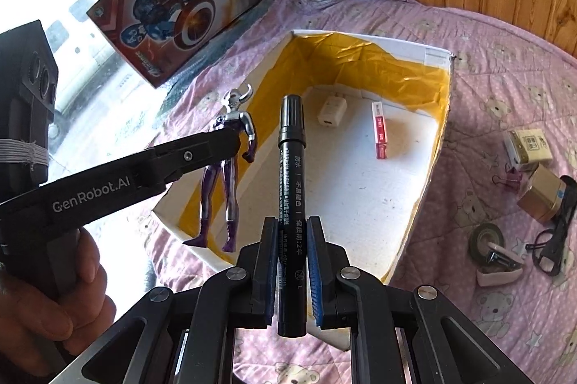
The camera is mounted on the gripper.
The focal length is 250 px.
Q: Measure how far the red-and-white pack located at [380, 129] and the tape roll located at [487, 239] are from each other. Answer in meters. Number only.
A: 0.190
Q: Out of the tape roll and the marker, which one is the farther away?
A: tape roll
Q: From the camera's point of view, which is nearer: the red-and-white pack or the white charger?
A: red-and-white pack
Q: Is the breadth of the marker smaller than 0.03 meters?
A: yes
